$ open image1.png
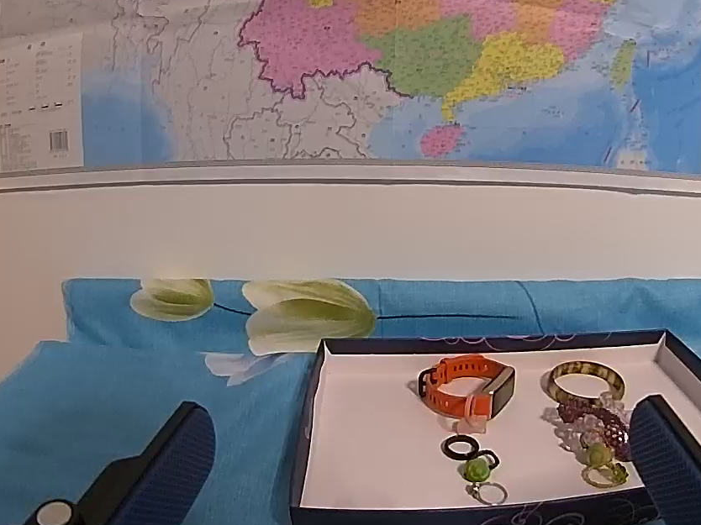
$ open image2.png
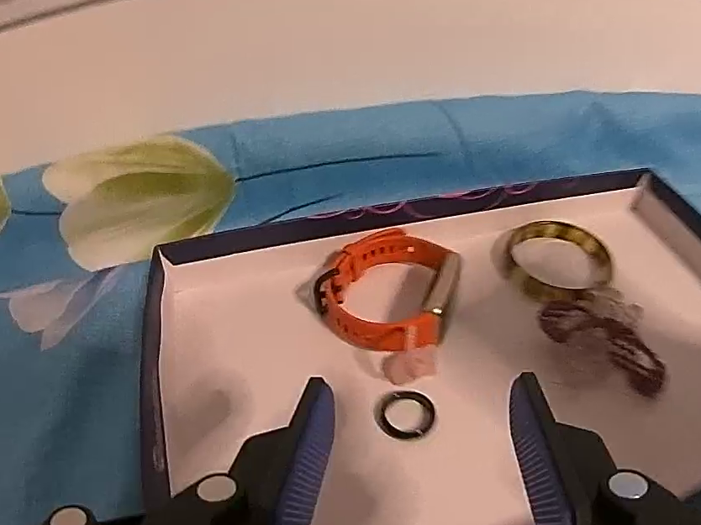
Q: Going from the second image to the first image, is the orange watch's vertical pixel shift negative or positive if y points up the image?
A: negative
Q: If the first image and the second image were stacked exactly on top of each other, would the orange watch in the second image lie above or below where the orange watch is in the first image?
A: above
